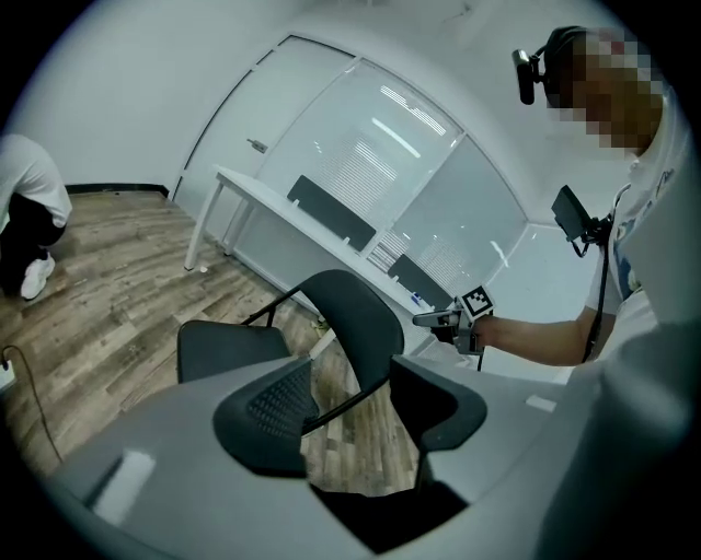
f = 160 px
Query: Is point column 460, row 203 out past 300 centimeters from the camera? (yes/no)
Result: No.
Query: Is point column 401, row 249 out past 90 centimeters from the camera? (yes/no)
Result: Yes.
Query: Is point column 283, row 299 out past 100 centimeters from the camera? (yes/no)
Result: No.
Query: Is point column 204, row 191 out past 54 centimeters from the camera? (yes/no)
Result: Yes.
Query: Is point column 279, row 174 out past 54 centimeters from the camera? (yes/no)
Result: Yes.
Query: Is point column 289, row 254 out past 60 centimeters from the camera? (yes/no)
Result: Yes.
